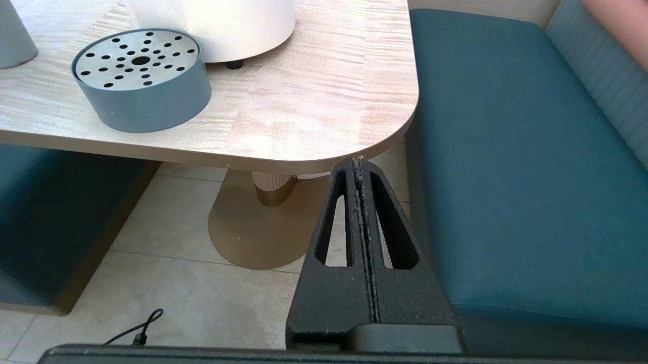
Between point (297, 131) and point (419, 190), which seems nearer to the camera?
point (297, 131)

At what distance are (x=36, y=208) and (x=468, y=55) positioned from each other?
121.5 cm

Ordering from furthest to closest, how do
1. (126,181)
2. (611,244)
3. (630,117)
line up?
(126,181) → (630,117) → (611,244)

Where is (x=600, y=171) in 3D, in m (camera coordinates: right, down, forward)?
(0.607, -0.027, 0.704)

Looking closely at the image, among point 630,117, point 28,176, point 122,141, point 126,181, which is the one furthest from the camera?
point 126,181

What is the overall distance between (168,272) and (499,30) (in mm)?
1347

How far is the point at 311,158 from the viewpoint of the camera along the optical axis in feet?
0.994

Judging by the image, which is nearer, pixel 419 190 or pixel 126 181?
pixel 419 190

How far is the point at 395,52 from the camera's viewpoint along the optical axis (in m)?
0.422

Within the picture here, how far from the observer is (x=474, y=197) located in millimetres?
653

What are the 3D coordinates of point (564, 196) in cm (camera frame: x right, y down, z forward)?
(49.0, 2.6, 65.4)

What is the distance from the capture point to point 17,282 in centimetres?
71.3

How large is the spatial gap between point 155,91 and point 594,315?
703 mm

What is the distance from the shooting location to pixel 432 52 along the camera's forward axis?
101.9cm

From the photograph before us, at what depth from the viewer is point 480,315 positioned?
55.0cm

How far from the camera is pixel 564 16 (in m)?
1.125

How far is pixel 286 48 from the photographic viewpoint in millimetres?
439

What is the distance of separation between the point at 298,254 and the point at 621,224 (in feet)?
2.630

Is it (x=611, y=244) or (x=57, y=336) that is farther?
(x=57, y=336)

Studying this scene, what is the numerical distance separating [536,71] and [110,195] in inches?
51.84

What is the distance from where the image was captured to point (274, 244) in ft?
3.528

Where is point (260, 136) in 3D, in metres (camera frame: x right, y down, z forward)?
(-0.062, -0.047, 0.323)

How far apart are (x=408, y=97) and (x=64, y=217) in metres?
0.874
